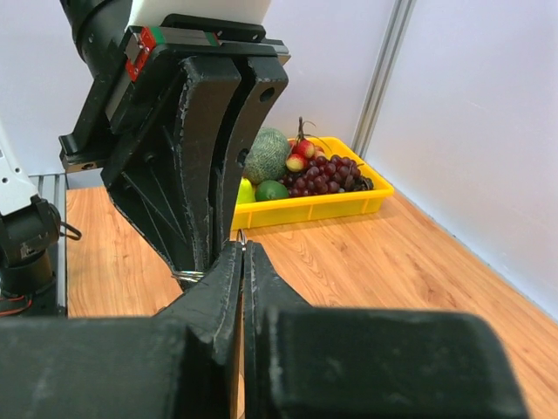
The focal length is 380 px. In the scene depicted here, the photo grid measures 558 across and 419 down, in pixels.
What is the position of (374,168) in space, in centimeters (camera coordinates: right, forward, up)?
(24.8, 101.1, 10.9)

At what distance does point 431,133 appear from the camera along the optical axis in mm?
835

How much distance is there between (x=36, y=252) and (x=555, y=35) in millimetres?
809

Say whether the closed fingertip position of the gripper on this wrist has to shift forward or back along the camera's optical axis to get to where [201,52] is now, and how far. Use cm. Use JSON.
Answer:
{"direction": "back", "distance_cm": 2.3}

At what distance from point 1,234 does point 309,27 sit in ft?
2.244

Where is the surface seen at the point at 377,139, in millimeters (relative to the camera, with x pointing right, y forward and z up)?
(249, 988, 181)

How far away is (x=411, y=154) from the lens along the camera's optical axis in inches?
35.12

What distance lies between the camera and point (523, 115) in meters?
0.665

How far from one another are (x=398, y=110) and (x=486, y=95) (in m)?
0.215

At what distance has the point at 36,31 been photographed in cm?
58.4

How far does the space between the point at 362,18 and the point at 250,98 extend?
80.1 centimetres

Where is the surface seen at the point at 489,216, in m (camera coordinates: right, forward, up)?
(0.394, 0.742, -0.014)

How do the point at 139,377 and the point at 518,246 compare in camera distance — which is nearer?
the point at 139,377

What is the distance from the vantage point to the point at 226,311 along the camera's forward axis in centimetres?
8.0

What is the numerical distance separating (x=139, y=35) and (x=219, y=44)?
0.095ft

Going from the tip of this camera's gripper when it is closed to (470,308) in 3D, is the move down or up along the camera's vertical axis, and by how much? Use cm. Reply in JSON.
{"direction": "down", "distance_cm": 14.1}

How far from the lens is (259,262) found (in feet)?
0.385

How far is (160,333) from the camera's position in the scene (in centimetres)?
3.3

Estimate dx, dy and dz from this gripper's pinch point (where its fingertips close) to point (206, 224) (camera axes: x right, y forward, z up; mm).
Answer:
(-13, 21, 10)

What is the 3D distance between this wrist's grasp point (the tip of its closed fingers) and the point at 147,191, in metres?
0.057

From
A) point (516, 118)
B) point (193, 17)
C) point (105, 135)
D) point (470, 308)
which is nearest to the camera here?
point (193, 17)

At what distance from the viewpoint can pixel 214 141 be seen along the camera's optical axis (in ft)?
0.499

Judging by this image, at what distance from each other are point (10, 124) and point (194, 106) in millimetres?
706

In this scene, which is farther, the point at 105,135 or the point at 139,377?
the point at 105,135

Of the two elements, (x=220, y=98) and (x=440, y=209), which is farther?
(x=440, y=209)

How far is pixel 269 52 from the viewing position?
15.2 centimetres

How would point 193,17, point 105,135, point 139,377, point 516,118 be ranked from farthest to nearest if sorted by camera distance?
point 516,118, point 105,135, point 193,17, point 139,377
